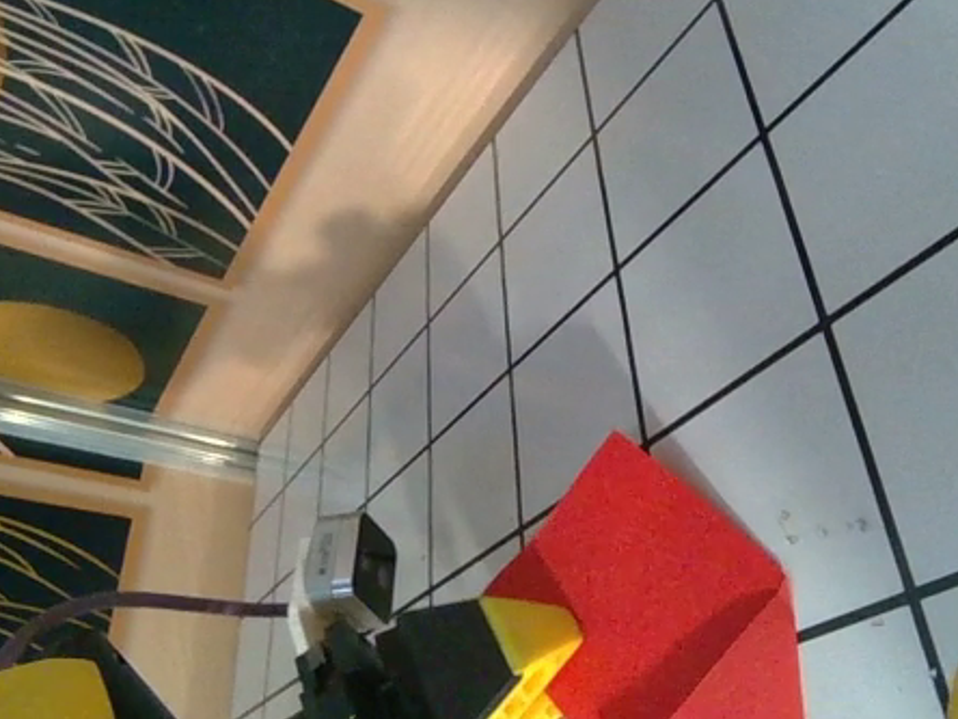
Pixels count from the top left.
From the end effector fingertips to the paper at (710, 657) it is 22.4 cm.
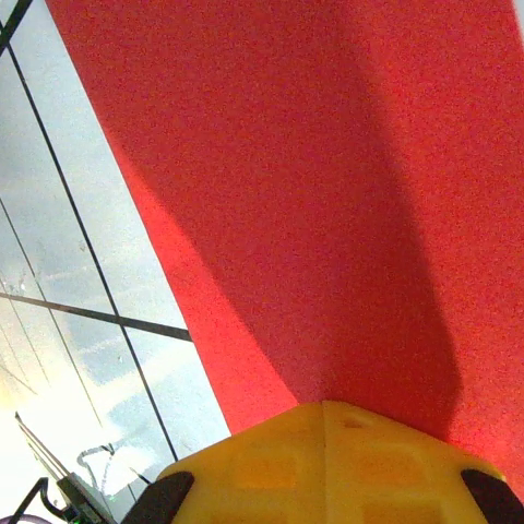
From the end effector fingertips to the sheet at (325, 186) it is 5.3 cm.
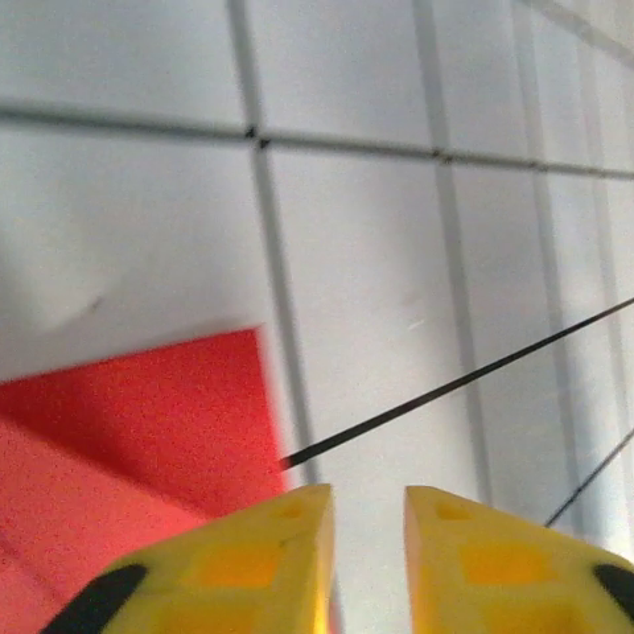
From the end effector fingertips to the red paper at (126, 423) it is 6.7 cm.
